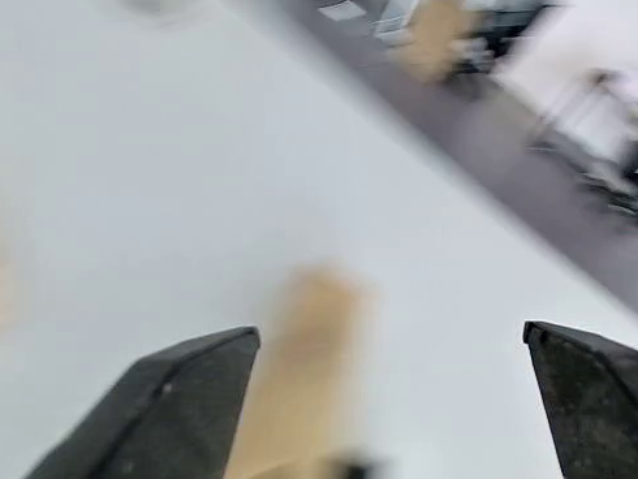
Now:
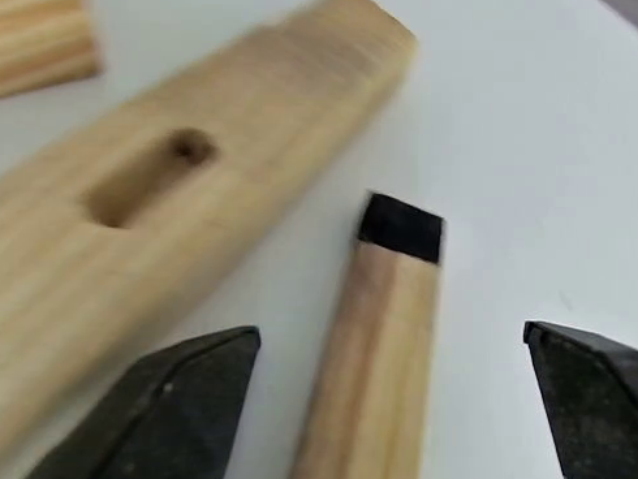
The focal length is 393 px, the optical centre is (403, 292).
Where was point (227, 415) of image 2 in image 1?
on the gripper
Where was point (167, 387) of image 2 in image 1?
on the gripper
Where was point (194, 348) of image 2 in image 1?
on the gripper
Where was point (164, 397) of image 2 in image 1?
on the gripper
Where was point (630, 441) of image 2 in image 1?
on the gripper
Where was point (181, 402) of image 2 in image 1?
on the gripper
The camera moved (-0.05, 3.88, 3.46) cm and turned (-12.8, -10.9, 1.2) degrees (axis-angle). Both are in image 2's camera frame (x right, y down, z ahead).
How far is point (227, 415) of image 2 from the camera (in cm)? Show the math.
Same point in image 1: it moves with the camera, so can't triangulate
Estimated depth ~ 8.0 cm
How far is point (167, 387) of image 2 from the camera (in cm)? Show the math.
Same point in image 1: it moves with the camera, so can't triangulate
Estimated depth ~ 6.4 cm
